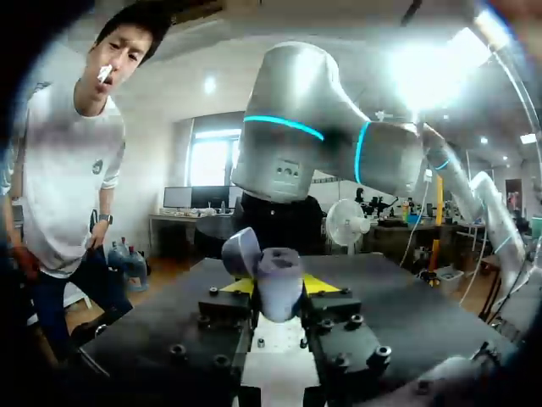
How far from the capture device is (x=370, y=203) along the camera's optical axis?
1599 millimetres

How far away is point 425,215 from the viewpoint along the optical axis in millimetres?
1956

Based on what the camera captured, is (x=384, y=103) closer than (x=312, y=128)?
No

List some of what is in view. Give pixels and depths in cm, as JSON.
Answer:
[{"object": "earbud case", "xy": [279, 282], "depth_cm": 8.9}]

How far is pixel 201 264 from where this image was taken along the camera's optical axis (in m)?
0.521

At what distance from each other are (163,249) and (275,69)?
10.784 ft

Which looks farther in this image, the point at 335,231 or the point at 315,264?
the point at 335,231

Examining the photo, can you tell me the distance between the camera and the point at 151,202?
2.334 meters

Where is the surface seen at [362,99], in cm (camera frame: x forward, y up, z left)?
(227.2, 174.4, -135.9)

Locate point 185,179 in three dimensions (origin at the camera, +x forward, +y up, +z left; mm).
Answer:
(2889, 506, 1684)

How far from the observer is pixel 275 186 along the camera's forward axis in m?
0.174

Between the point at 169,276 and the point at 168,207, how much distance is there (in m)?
1.222

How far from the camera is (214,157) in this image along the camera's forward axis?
9.735 ft

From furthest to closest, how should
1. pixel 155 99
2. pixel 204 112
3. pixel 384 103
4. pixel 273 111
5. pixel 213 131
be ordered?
pixel 213 131, pixel 204 112, pixel 384 103, pixel 155 99, pixel 273 111

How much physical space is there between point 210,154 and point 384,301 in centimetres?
326.4

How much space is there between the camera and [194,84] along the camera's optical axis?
73.90 inches

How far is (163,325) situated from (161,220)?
117.66 inches

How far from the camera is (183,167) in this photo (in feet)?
9.460
